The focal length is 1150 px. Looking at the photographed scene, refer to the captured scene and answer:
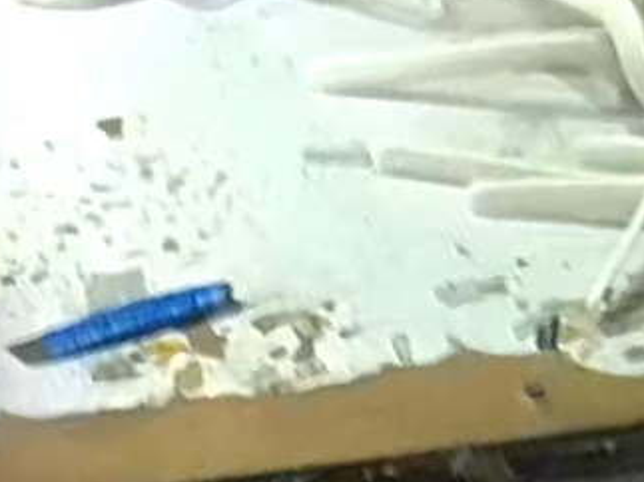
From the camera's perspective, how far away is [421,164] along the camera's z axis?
68.0 cm

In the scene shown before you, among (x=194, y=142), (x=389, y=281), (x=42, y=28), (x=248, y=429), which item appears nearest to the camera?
(x=248, y=429)

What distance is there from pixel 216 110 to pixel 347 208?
13.0 cm

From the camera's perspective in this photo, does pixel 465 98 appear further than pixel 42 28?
No

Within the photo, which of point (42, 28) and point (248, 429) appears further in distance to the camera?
point (42, 28)

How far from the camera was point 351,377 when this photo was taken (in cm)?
56.1

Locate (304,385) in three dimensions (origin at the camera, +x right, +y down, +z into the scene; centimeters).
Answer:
(-0.9, 7.0, 55.7)

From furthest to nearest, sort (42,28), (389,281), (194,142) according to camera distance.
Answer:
(42,28) → (194,142) → (389,281)

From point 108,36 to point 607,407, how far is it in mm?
442

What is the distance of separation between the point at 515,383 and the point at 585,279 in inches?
2.91

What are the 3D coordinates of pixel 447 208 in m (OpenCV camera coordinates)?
(0.069, -0.018, 0.648)

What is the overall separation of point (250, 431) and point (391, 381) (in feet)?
0.241

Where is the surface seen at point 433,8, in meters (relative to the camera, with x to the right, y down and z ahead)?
(0.071, -0.150, 0.762)

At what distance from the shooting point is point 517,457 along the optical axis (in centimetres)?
55.6

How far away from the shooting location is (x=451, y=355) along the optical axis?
0.567 metres

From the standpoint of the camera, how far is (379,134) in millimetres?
701

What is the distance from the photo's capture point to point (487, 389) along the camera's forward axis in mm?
555

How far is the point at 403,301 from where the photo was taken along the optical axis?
599 millimetres

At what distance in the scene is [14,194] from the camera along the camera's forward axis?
0.676 m

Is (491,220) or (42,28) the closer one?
(491,220)

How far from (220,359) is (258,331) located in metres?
0.024

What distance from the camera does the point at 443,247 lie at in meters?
0.627

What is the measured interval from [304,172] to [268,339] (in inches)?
5.35
